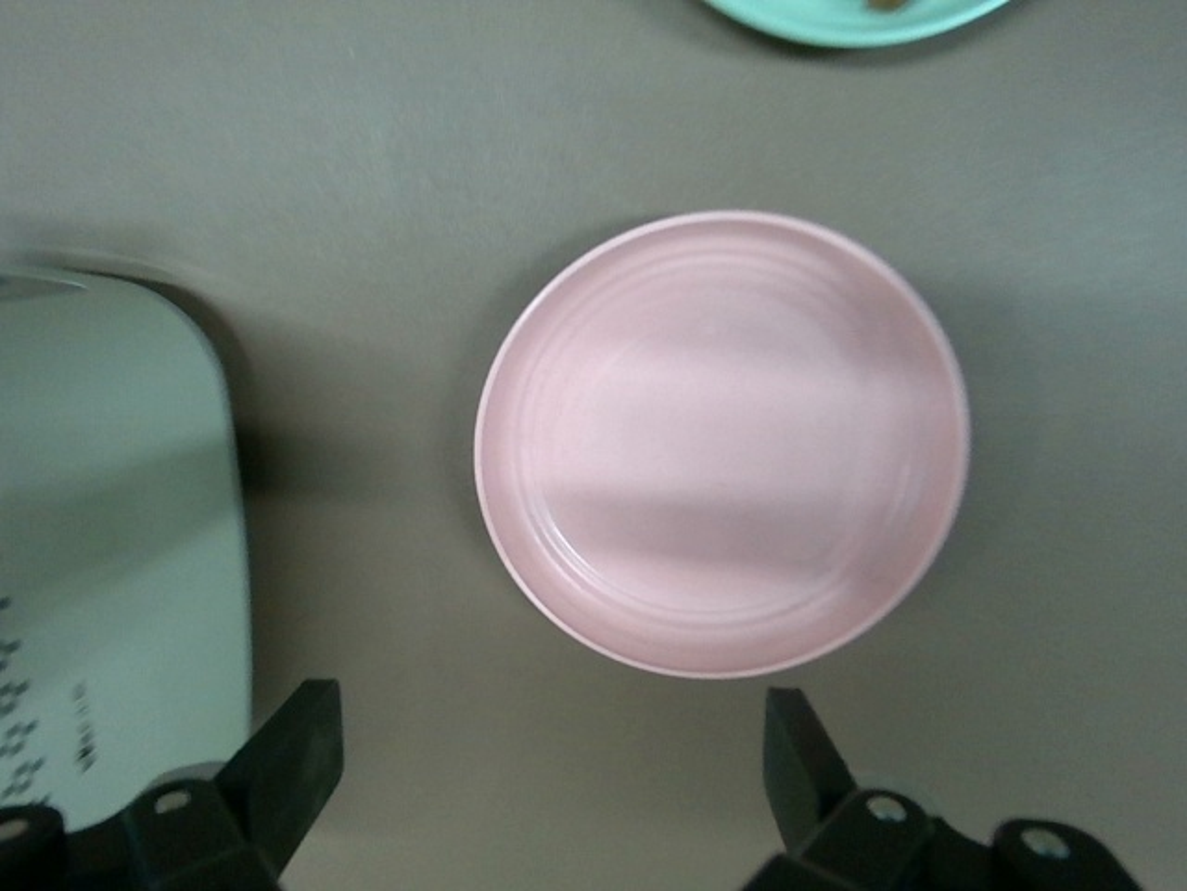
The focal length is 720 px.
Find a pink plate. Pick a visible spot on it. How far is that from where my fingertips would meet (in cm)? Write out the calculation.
Where the fingertips would meet: pixel (554, 725), depth ≈ 16.4 cm
Pink plate: pixel (724, 440), depth ≈ 31.3 cm
Ahead = object depth − fingertip depth = 31.3 − 16.4 = 14.9 cm
Right of the fingertips ≈ 6.5 cm
Down from the fingertips ≈ -6.8 cm
Distance = √(ahead² + right² + down²) = √(14.9² + 6.5² + (-6.8)²) = 17.6 cm
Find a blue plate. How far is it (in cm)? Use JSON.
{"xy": [846, 32], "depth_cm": 25.4}
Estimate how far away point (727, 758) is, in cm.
36.5
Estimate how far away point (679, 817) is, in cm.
37.7
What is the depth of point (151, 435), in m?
0.250
